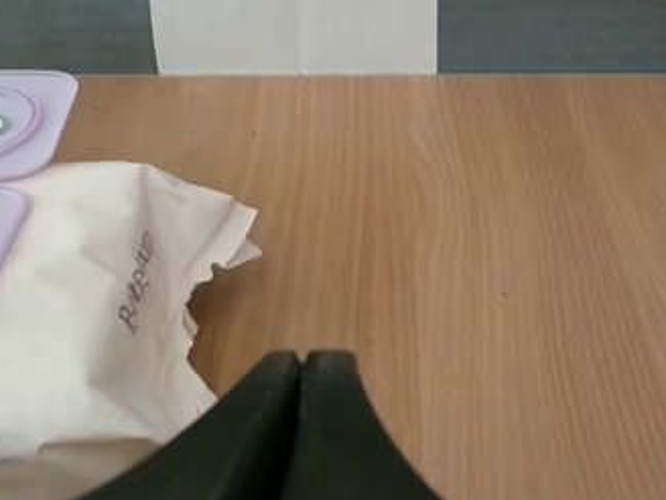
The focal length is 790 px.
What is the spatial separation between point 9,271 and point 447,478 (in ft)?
0.46

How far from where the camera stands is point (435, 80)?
42.8cm

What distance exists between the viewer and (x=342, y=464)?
81mm

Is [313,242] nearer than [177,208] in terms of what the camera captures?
No

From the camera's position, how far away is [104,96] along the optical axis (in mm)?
427

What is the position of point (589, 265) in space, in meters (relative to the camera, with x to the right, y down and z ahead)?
(0.102, 0.006, 0.309)

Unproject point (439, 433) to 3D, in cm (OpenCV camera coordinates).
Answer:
(3.4, 5.8, 25.6)

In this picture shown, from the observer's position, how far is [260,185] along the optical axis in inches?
14.18

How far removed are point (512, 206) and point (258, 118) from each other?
0.14 meters

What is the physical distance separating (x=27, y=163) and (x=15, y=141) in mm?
16

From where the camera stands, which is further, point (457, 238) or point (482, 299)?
point (457, 238)

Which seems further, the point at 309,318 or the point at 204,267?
the point at 309,318

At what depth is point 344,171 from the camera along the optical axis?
366 mm

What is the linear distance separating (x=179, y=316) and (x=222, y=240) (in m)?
0.04

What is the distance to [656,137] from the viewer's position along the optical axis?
37.7 cm

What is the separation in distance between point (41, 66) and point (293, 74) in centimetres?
14.1

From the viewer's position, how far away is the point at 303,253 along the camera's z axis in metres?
0.33

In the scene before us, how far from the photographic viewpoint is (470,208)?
0.34 metres

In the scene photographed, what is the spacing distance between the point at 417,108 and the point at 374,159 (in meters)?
0.05

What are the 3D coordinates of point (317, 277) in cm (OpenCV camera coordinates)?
(-0.6, 1.0, 31.3)

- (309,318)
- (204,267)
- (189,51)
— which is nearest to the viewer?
(204,267)

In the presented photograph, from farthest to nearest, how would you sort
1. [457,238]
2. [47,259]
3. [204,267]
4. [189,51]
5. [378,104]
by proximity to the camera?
[189,51], [378,104], [457,238], [204,267], [47,259]

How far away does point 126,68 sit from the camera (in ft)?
1.45
